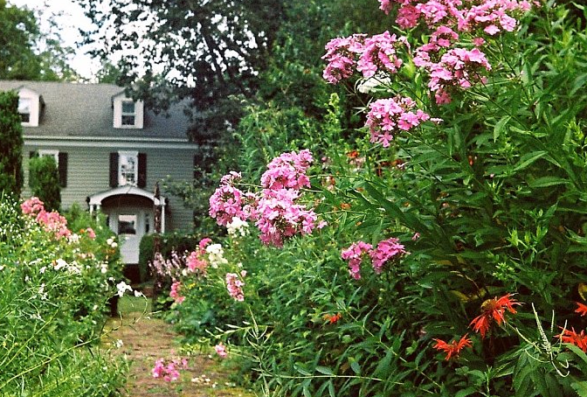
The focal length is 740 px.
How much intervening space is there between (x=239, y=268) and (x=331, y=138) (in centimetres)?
128

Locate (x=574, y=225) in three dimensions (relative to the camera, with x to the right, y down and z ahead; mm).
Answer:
(920, 87, 2474)

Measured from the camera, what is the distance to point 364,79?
8.34 ft

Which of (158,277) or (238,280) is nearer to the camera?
(238,280)

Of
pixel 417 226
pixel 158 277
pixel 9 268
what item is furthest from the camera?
pixel 158 277

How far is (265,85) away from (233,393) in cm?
356

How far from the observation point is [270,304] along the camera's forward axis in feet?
13.1

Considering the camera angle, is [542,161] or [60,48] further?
[60,48]

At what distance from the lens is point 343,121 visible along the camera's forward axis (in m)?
4.96

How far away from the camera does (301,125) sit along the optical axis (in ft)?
15.0

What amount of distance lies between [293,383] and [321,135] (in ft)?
5.47

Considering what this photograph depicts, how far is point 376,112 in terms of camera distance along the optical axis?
251 cm

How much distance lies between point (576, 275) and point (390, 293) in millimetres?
833

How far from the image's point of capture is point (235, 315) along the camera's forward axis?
5414mm

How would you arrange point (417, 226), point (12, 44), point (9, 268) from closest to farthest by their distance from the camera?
point (417, 226), point (9, 268), point (12, 44)

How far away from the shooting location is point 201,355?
5.69m

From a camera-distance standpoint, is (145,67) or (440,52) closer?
(440,52)

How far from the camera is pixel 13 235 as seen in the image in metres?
6.04

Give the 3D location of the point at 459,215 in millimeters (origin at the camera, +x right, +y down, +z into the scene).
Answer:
(568, 58, 2579)

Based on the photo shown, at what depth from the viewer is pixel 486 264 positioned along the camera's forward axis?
2.36 metres

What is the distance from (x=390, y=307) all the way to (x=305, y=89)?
3.68m

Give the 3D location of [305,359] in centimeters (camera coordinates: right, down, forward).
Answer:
(5, 74, 342)

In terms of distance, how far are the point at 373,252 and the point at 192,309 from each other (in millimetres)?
4263
